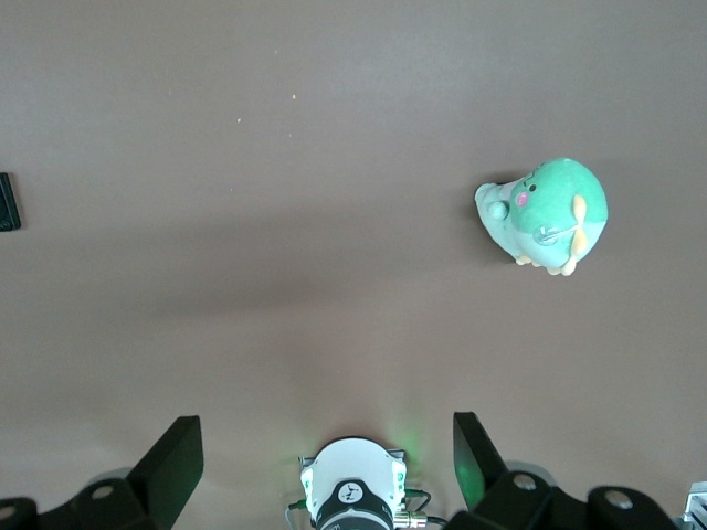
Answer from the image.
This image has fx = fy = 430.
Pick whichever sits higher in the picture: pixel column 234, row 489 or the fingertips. In the picture, the fingertips appear higher than pixel column 234, row 489.
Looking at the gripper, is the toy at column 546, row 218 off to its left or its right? Hmm, right.
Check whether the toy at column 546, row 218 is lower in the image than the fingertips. No.
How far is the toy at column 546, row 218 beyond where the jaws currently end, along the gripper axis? It's 12.3 inches.
